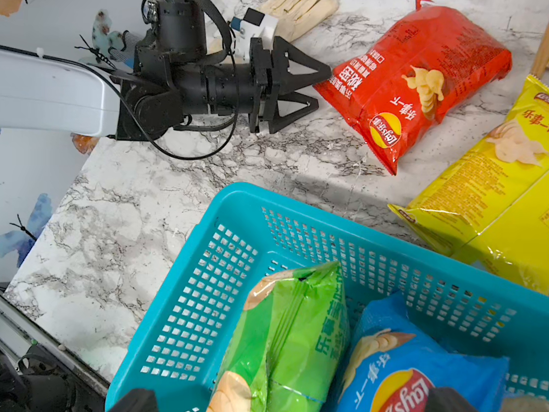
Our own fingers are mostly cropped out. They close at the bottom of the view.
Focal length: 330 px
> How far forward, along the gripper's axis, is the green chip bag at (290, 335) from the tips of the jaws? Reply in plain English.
0.091 m more.
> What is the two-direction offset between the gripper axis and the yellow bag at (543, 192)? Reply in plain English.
The sideways and vertical offset from the gripper's axis to the yellow bag at (543, 192) is 0.239 m right and 0.025 m down.
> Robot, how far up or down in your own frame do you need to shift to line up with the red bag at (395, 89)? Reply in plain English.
Moving 0.043 m up aligns it.
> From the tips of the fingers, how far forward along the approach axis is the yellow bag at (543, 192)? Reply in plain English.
0.224 m or so.
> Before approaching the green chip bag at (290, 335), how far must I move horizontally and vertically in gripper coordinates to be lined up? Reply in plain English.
It's 0.004 m right and 0.062 m down in the gripper's frame.
